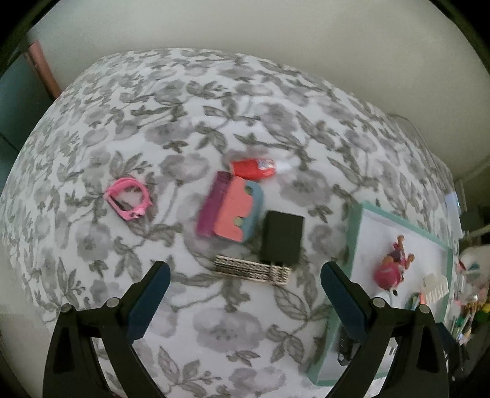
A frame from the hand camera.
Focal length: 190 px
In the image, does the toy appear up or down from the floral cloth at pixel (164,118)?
down
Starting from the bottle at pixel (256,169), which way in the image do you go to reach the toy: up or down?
down
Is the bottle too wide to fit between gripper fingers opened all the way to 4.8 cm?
no
